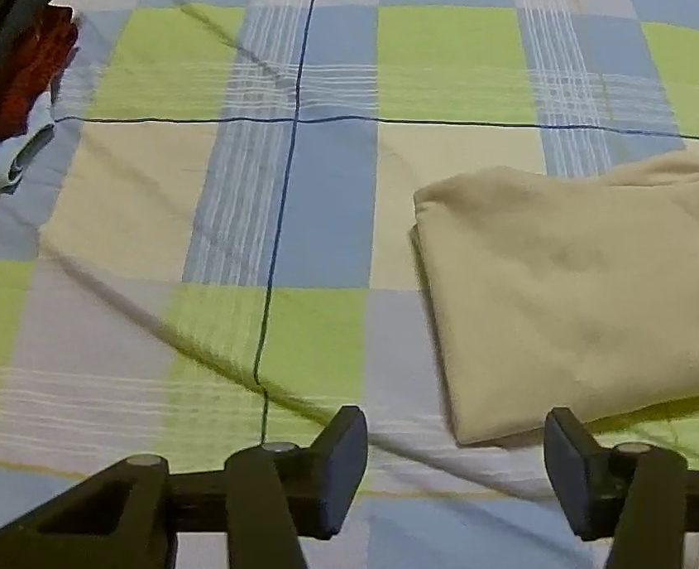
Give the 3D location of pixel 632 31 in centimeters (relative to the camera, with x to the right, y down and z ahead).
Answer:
(30.1, -28.1, 59.0)

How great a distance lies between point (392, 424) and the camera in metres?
0.409

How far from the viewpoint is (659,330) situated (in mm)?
376

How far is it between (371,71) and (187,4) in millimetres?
248

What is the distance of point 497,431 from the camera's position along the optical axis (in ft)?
1.245

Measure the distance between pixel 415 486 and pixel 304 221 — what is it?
0.731 feet

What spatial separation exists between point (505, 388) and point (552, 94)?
0.317m

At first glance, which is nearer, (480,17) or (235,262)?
(235,262)

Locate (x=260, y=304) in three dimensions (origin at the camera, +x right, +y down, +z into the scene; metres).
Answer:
(-0.066, 0.015, 0.460)

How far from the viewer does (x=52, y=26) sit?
0.574 m

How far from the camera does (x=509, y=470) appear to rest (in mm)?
386

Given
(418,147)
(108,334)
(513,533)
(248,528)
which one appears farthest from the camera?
(418,147)

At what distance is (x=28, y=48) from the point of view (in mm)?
535

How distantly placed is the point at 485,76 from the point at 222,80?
0.840 ft

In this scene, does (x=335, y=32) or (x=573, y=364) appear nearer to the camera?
(x=573, y=364)

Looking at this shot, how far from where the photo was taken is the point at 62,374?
0.438 m

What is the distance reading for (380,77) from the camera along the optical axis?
22.39 inches

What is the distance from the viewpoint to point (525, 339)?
390mm

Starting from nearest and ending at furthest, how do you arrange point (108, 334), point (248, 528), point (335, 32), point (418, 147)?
1. point (248, 528)
2. point (108, 334)
3. point (418, 147)
4. point (335, 32)

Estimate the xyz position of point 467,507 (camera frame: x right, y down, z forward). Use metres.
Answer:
(0.073, 0.145, 0.381)

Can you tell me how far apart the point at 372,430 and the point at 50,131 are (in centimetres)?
43.2

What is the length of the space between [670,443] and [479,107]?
0.338 m

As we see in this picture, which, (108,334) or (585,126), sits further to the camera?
(585,126)
